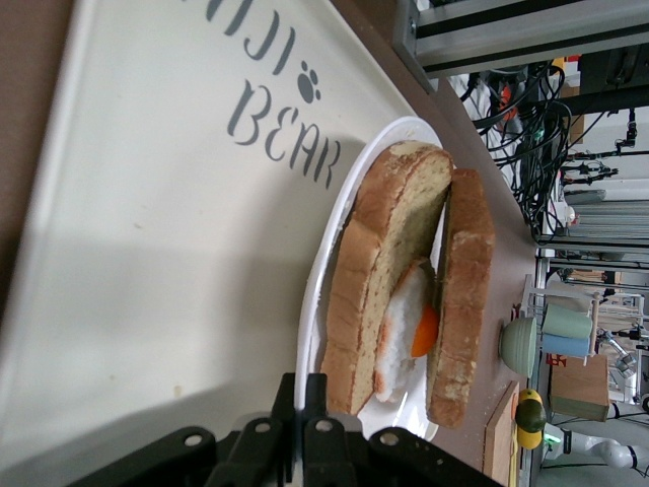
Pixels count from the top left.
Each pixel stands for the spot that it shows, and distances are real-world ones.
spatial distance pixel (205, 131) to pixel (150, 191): 3.3cm
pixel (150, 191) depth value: 13.2cm
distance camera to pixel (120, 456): 12.7cm
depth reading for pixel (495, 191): 64.6cm
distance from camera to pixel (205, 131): 14.8cm
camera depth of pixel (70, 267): 11.3cm
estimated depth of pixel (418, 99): 33.1cm
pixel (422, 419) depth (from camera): 29.0cm
